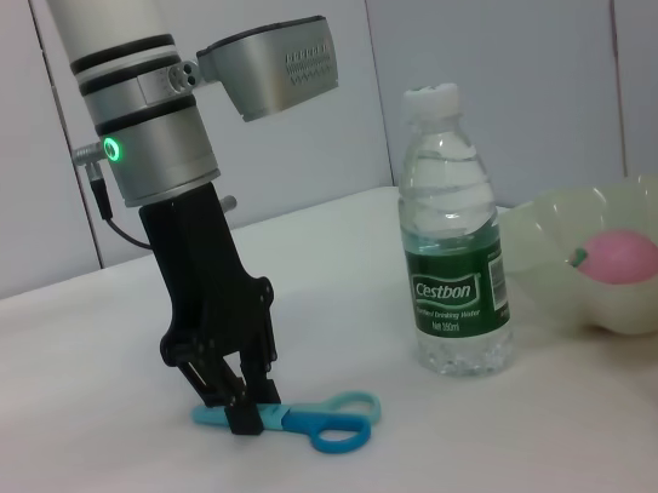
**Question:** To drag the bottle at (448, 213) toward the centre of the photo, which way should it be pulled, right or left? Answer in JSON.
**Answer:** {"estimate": "left"}

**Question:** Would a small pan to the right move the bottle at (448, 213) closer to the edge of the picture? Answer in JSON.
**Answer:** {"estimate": "no"}

